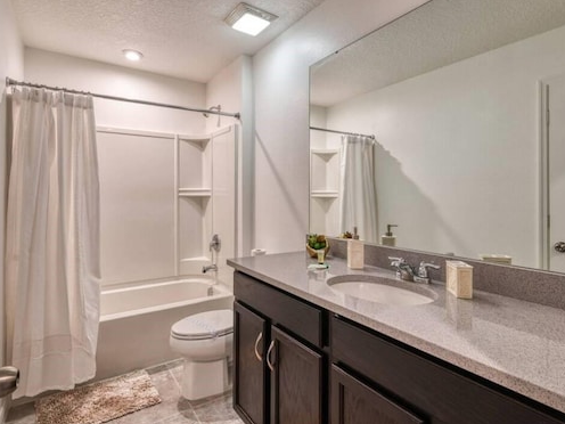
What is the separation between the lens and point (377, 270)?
1566 millimetres

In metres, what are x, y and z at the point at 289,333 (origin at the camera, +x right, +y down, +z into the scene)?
(0.03, 0.50, 1.31)

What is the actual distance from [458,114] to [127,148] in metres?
2.66

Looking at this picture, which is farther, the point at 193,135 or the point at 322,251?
the point at 193,135

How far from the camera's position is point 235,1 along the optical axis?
76.3 inches

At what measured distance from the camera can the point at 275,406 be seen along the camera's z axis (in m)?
1.37

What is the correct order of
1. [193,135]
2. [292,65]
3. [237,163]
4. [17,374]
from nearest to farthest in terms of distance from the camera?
1. [17,374]
2. [292,65]
3. [237,163]
4. [193,135]

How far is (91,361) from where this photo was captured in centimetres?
196

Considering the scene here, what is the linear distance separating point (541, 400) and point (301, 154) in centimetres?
173

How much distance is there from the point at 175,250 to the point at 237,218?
88 cm

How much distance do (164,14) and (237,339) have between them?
2.05 m

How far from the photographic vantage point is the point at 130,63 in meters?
2.79

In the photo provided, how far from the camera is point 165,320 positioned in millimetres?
2350

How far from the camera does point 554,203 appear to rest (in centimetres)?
110

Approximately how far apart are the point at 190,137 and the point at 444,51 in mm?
2398

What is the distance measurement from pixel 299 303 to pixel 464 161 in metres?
0.89

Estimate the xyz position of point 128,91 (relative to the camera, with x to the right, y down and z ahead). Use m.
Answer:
(-1.42, -1.10, 2.89)

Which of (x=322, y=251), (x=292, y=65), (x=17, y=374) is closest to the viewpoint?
(x=17, y=374)

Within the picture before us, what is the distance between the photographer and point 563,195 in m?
1.08

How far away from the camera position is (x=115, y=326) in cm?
219

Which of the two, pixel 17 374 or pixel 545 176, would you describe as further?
pixel 545 176

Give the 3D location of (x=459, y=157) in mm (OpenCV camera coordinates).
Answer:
(736, -225, 1369)
